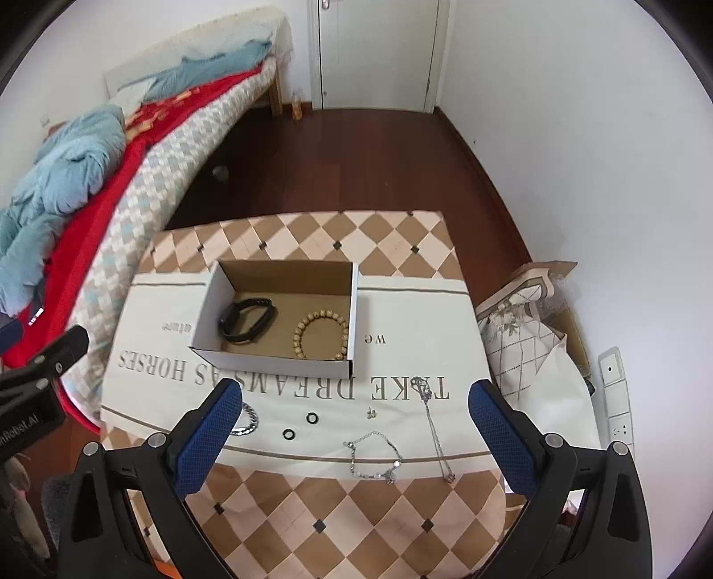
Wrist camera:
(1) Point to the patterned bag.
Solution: column 530, row 338
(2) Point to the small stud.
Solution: column 371, row 413
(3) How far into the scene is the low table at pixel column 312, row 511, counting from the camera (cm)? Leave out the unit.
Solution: 23.6
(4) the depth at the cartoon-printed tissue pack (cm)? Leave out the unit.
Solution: not in view
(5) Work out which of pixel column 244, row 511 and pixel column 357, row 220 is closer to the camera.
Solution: pixel column 244, row 511
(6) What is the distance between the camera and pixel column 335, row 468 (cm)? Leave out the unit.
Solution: 26.4
